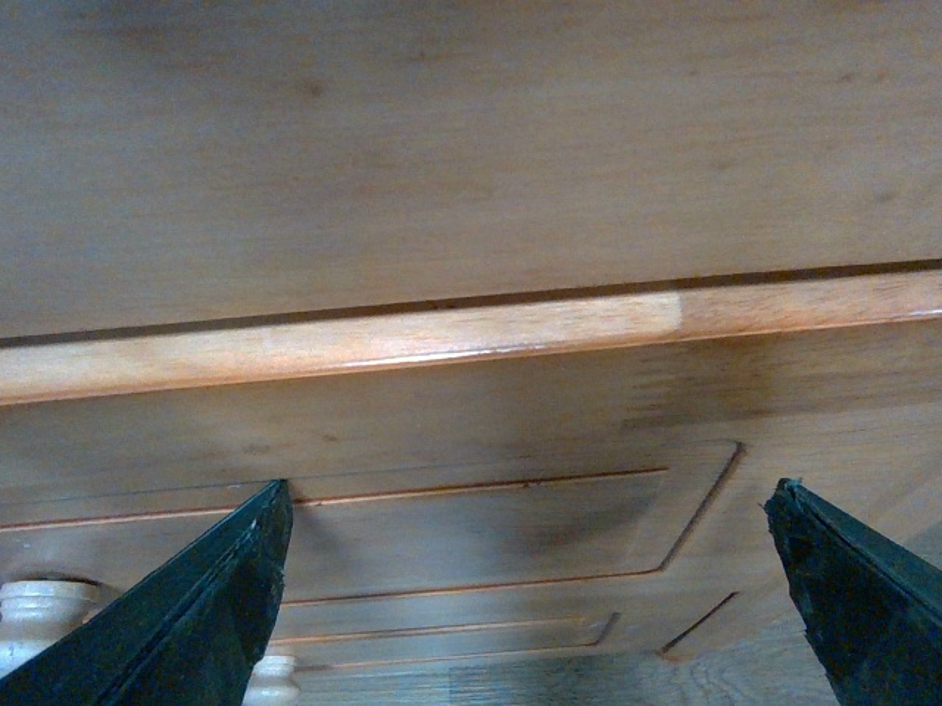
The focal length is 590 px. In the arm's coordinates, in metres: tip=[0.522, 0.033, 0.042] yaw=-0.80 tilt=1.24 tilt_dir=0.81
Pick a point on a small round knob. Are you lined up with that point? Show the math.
Small round knob: at (37, 605)
Going straight down, the gripper lands at: (517, 491)
Gap right in the image ≈ -0.102 m
Gap up in the image ≈ -0.008 m
Image right, in the arm's axes = (cos(yaw), sin(yaw)) = (cos(-0.80), sin(-0.80)) = (0.697, -0.717)
Image up, in the arm's axes = (-sin(yaw), cos(yaw)) = (0.717, 0.697)
Move = gap right * image right + gap up * image up = -0.102 * (0.697, -0.717) + (-0.008) * (0.717, 0.697) = (-0.077, 0.068) m
Goal = tip + move = (0.522, 0.033) + (-0.077, 0.068) = (0.445, 0.101) m
Distance to move = sqrt((-0.077)^2 + 0.068^2) = 0.103 m
Lined up (within 0.02 m)? 0.103 >= 0.02, so no
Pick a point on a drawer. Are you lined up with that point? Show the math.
Drawer: at (486, 516)
Going straight down, the gripper lands at: (517, 491)
Gap right in the image ≈ -0.007 m
Gap up in the image ≈ 0.003 m
Image right, in the arm's axes = (cos(yaw), sin(yaw)) = (cos(-0.80), sin(-0.80)) = (0.697, -0.717)
Image up, in the arm's axes = (-sin(yaw), cos(yaw)) = (0.717, 0.697)
Move = gap right * image right + gap up * image up = -0.007 * (0.697, -0.717) + 0.003 * (0.717, 0.697) = (-0.003, 0.007) m
Goal = tip + move = (0.522, 0.033) + (-0.003, 0.007) = (0.519, 0.040) m
Distance to move = sqrt((-0.003)^2 + 0.007^2) = 0.008 m
Lined up (within 0.02 m)? 0.008 < 0.02, so yes
